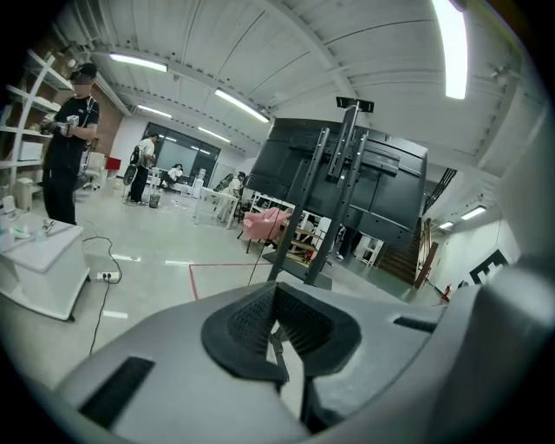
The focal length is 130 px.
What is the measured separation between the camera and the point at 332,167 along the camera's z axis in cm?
67.1

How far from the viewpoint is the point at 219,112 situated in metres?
2.89

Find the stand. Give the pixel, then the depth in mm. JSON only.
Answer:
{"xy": [342, 199], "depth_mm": 601}

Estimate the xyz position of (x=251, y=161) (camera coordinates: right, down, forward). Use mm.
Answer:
(-1037, -2387, 5000)

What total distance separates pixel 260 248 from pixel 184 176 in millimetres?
4682

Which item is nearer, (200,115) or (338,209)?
(338,209)

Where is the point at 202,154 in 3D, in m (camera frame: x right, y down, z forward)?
(-3.002, -2.672, 4.587)

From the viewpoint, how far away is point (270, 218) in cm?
268.4

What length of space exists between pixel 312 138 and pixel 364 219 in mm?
580

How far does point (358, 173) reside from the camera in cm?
67.2

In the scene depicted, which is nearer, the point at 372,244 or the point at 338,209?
the point at 338,209

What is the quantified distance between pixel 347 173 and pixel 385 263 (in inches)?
168.67

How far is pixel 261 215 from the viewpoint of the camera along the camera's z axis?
272.5cm

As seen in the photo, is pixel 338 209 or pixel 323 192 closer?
pixel 338 209

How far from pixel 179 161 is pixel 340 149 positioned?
599.6 centimetres

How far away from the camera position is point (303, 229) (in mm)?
2443

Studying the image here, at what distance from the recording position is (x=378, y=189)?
62.9 cm

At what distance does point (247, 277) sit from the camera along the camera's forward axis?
1539 millimetres
